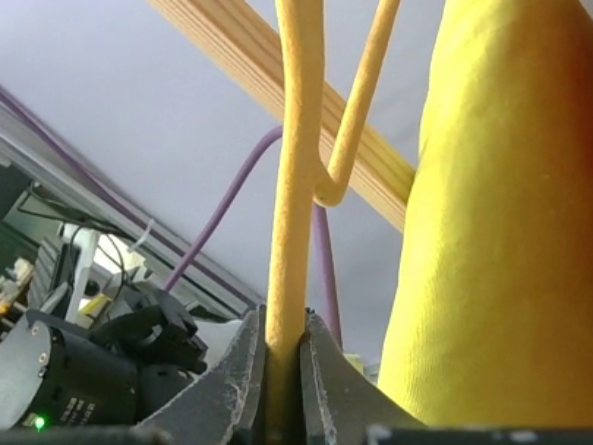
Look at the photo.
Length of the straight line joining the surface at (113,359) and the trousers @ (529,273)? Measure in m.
0.199 metres
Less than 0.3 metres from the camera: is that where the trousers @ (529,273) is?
Yes
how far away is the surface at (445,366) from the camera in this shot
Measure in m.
0.176 metres
